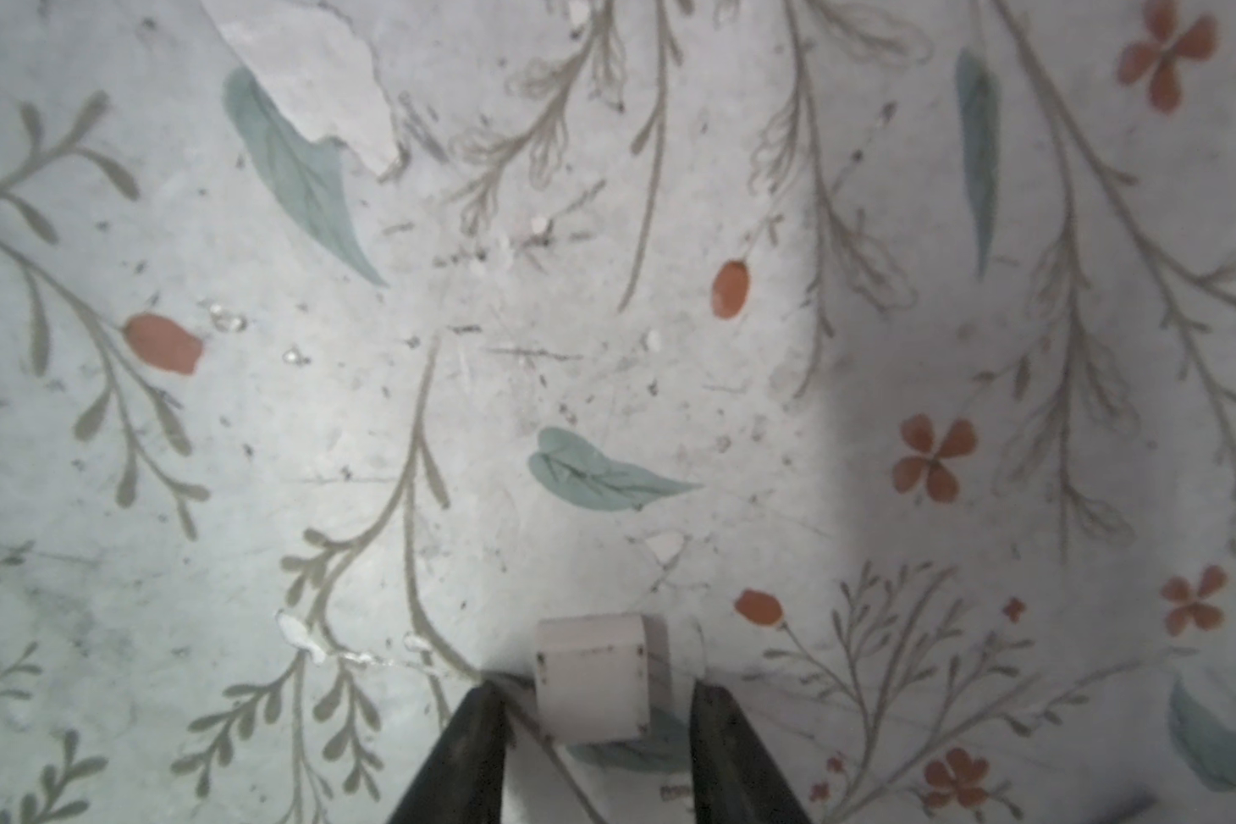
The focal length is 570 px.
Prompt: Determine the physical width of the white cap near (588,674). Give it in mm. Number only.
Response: 18

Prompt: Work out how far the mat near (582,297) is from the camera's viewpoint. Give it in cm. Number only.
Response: 8.5

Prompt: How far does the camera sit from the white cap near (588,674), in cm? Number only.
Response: 9.1

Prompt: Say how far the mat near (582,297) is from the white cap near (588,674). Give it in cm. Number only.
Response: 5.6

